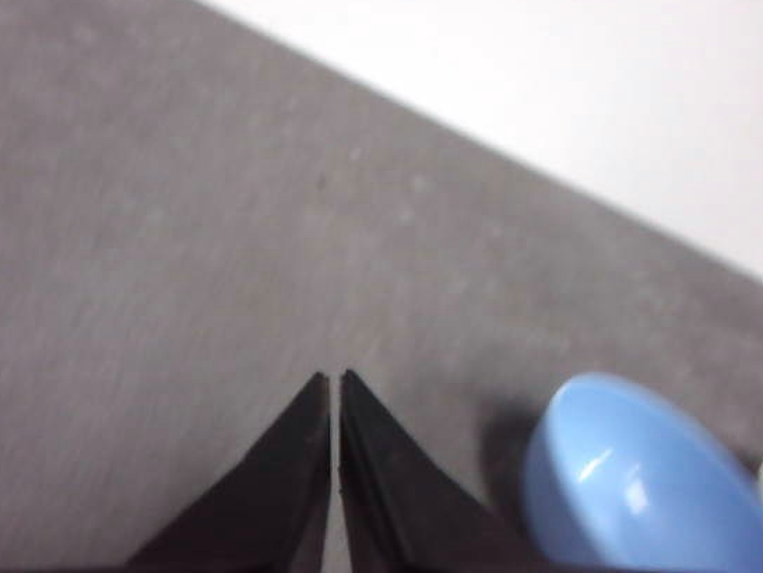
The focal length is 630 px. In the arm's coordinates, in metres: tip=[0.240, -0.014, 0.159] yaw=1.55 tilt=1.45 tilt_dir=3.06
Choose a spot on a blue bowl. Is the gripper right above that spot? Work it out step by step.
Blue bowl: pixel (640, 481)
Spot straight below the gripper: below the picture
Offset right in the picture ≈ 0.227 m
Offset up in the picture ≈ 0.144 m
Picture right, in the arm's axes = (cos(yaw), sin(yaw)) = (cos(1.55), sin(1.55)) = (0.021, 1.000)
Picture up, in the arm's axes = (-sin(yaw), cos(yaw)) = (-1.000, 0.021)
Move = offset right × picture right + offset up × picture up = 0.227 × (0.021, 1.000) + 0.144 × (-1.000, 0.021) = (-0.139, 0.230) m
New position = tip + move = (0.240, -0.014) + (-0.139, 0.230) = (0.101, 0.216) m
Distance to move = √((-0.139)² + 0.230²) = 0.269 m
Lined up (within 0.02 m)? 0.269 ≥ 0.02, so no
